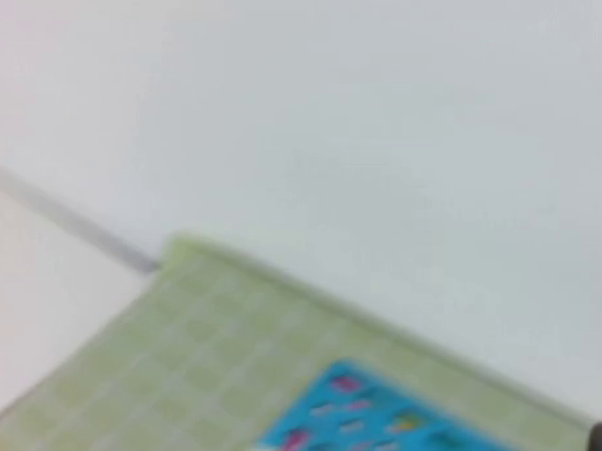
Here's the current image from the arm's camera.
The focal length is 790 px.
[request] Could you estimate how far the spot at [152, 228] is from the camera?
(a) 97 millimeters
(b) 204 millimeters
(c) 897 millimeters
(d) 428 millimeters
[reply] (c)
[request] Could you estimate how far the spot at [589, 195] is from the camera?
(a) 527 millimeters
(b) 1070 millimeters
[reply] (a)
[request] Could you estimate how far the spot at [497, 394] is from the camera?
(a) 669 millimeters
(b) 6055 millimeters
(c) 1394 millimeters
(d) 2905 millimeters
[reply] (a)
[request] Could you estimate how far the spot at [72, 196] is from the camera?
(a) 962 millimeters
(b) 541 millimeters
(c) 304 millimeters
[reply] (a)
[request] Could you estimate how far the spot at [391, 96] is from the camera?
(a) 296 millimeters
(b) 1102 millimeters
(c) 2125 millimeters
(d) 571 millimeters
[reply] (d)
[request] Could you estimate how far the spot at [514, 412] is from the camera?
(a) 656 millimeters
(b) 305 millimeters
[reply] (a)
